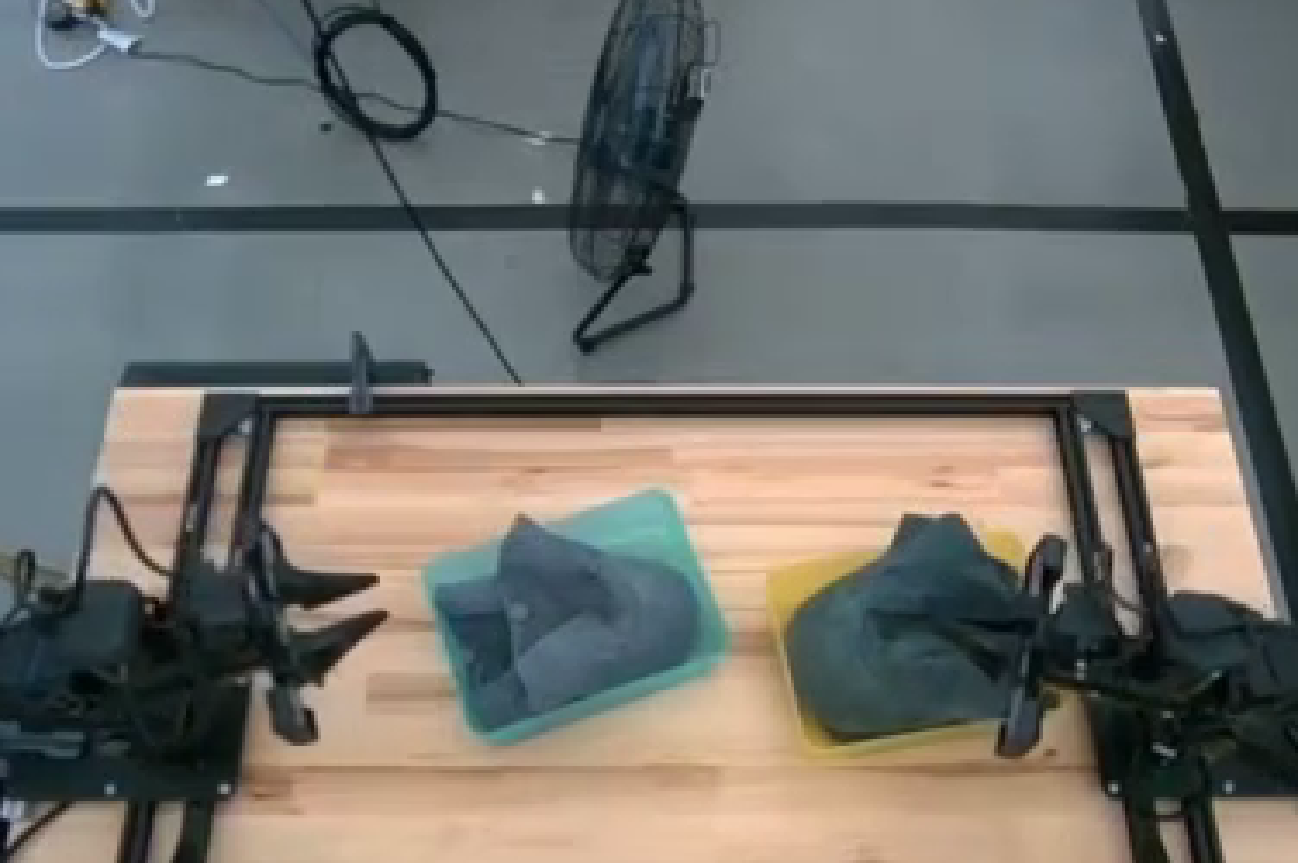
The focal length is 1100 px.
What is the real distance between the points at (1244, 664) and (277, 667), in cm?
73.4
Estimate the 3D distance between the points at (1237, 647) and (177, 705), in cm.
82.7
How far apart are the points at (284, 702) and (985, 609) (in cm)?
54.2
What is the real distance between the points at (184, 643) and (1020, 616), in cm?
64.4
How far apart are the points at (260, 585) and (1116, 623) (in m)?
0.66
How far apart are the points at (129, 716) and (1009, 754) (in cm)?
70.9
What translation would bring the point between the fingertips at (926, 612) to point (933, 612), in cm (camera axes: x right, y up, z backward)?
0.4, 0.0, 0.7
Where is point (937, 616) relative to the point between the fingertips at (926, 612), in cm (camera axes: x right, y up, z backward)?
0.6, -0.2, 0.9
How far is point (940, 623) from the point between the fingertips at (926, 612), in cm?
1.5
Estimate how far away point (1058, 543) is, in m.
0.88
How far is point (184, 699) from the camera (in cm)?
93.3
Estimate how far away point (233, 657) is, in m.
0.81
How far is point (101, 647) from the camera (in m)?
0.75
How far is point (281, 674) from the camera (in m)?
0.82
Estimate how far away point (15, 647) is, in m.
0.83
